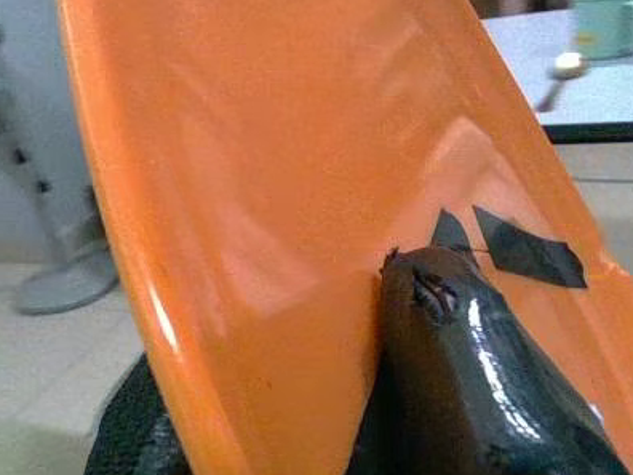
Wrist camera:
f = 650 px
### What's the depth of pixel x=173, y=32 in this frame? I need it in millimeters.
89 millimeters

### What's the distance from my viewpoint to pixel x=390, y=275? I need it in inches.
3.3 inches

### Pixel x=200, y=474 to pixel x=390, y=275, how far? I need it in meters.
0.038 meters

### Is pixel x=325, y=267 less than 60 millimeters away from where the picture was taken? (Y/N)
N

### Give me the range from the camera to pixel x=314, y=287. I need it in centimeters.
9.0 centimeters

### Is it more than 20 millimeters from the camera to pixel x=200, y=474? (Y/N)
Y

